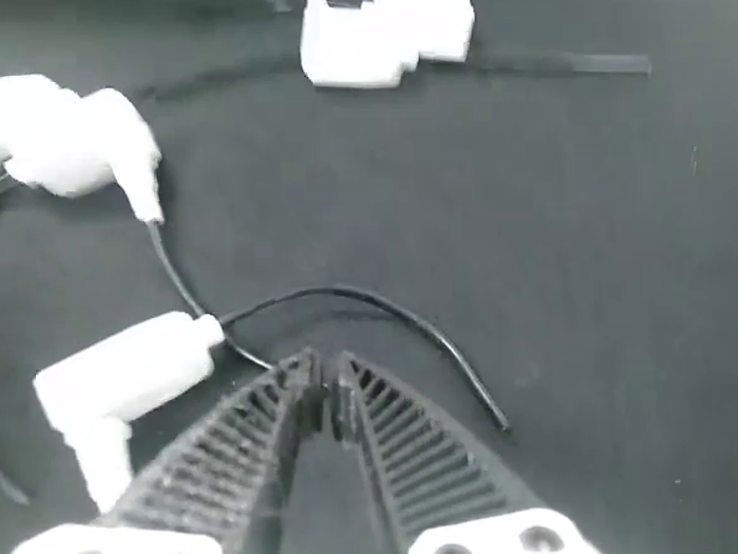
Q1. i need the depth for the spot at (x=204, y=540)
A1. 7.3 cm.

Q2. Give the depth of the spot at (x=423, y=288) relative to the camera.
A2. 21.9 cm.

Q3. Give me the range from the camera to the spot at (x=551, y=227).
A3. 23.3 cm.

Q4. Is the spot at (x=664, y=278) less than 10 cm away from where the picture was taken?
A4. No.

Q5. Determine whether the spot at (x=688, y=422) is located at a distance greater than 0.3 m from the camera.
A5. No.

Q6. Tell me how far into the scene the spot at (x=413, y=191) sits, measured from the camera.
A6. 24.2 cm.

